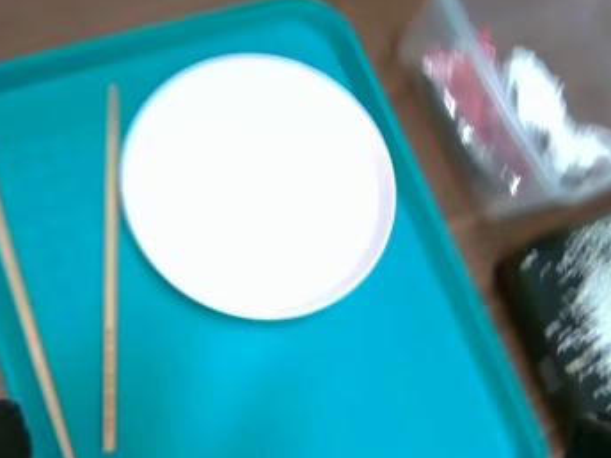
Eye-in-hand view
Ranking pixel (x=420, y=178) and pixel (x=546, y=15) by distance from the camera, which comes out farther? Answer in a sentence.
Between pixel (x=546, y=15) and pixel (x=420, y=178), the one that lies farther from the camera is pixel (x=546, y=15).
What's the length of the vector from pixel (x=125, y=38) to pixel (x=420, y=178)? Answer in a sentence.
In the real scene, pixel (x=125, y=38) and pixel (x=420, y=178) are separated by 232 mm, point to point.
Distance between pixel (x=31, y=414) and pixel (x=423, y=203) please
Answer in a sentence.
Measured point to point, pixel (x=31, y=414) and pixel (x=423, y=203) are 292 mm apart.
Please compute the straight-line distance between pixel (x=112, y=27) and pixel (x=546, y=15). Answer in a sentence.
Going straight from pixel (x=112, y=27) to pixel (x=546, y=15) covers 374 mm.
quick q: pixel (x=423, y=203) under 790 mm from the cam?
Yes
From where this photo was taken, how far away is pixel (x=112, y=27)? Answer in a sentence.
Measured from the camera, pixel (x=112, y=27) is 415 mm away.
